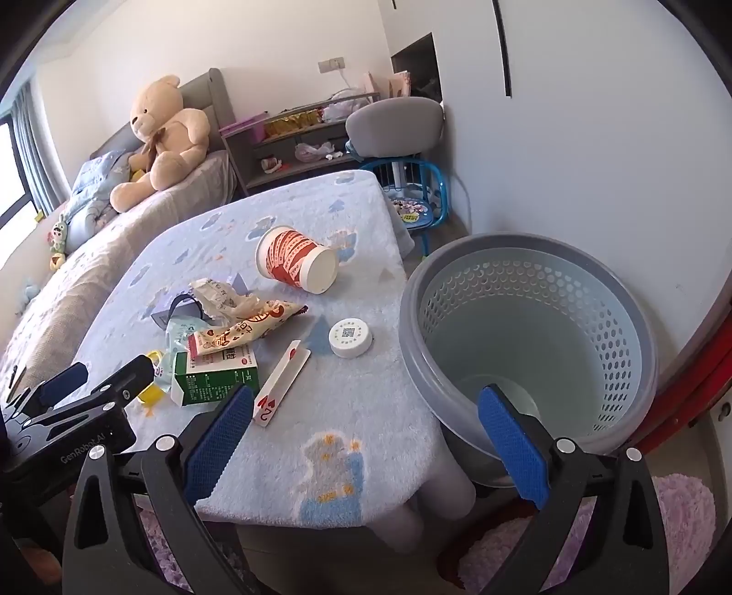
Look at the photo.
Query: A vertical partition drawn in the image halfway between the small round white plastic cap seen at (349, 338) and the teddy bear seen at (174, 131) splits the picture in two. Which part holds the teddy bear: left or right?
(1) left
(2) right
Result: 1
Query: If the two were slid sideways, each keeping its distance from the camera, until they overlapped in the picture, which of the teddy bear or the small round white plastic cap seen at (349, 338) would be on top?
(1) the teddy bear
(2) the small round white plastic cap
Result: 2
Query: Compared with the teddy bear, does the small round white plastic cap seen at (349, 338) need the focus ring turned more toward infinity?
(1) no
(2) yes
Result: 1
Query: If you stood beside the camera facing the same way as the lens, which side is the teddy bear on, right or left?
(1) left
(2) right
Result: 1
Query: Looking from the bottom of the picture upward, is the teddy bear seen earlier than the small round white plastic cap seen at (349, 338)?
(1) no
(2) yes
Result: 1
